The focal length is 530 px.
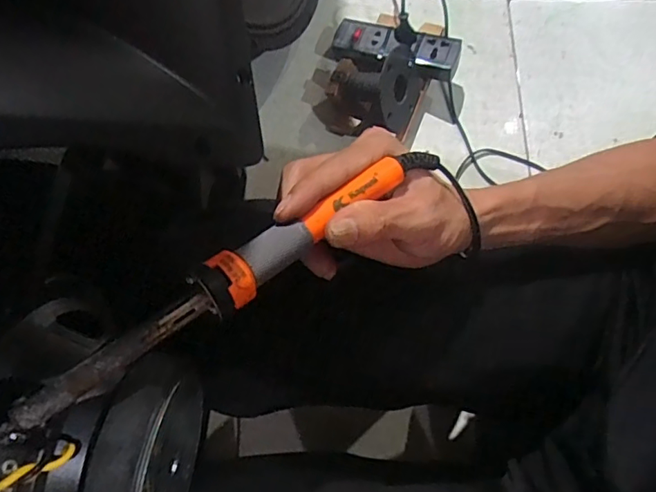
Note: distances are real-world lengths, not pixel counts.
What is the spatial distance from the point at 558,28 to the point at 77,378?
834mm

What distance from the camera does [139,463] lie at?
218mm

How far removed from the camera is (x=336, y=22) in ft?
2.593

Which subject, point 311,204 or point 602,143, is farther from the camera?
point 602,143

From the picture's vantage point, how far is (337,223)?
0.816 feet

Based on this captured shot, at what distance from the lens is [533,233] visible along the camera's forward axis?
0.361 meters

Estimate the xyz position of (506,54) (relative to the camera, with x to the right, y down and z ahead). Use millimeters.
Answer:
(265, -284, 782)

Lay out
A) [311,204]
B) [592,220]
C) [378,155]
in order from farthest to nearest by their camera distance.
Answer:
[592,220] > [378,155] > [311,204]

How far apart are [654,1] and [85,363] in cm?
95.0

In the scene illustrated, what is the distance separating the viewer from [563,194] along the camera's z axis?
0.360 m

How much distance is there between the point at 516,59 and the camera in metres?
0.784

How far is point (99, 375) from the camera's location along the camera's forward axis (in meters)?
0.206

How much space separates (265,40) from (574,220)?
0.428m

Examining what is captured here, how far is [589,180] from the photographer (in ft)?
1.212

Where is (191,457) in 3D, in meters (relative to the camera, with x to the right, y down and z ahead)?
(-0.075, 0.115, 0.291)

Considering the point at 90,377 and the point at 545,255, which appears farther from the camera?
the point at 545,255

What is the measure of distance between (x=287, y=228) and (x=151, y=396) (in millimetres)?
95

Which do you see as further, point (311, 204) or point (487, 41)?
point (487, 41)

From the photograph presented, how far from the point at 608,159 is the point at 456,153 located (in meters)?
0.357

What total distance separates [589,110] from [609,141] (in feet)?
0.170

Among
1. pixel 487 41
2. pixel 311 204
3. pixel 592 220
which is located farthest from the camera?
pixel 487 41

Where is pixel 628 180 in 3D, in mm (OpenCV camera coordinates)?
(212, -47, 375)

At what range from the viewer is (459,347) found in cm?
34.1
